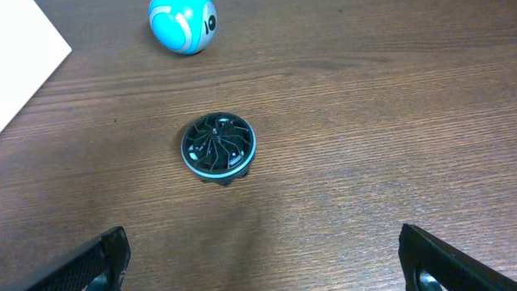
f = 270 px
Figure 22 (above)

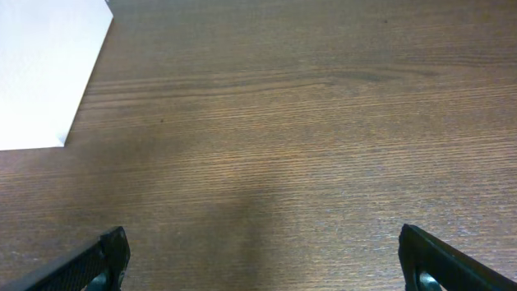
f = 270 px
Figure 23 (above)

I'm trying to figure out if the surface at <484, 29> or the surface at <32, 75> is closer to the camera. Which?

The surface at <32, 75>.

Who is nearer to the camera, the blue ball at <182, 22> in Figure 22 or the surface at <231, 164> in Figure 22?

The surface at <231, 164> in Figure 22.

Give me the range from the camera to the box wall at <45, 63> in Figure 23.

Roughly 8.5 inches.

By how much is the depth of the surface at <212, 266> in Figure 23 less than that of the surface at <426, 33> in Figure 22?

3.9 inches.

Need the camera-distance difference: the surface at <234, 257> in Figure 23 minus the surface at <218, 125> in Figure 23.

Roughly -2.2 inches.

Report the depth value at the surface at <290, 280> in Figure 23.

Roughly 6.6 inches.

